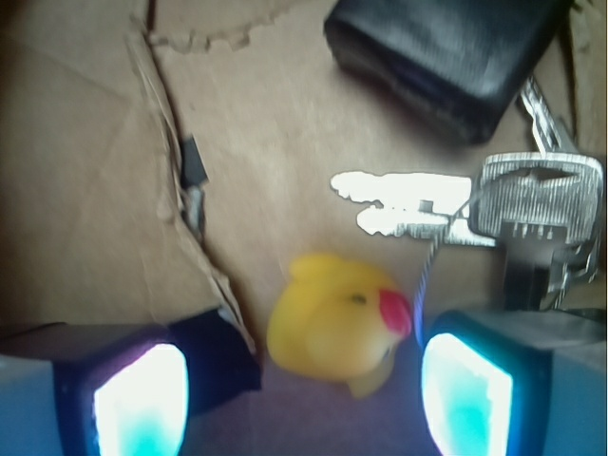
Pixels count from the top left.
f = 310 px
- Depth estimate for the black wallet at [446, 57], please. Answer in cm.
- 7.0 cm
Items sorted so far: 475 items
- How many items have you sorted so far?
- I have sorted 475 items so far.
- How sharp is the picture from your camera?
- Somewhat blurry and soft
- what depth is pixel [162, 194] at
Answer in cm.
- 10.3 cm
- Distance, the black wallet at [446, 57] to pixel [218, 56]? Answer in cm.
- 6.9 cm
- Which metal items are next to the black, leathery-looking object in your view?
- The keys
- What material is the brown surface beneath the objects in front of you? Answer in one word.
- Cardboard
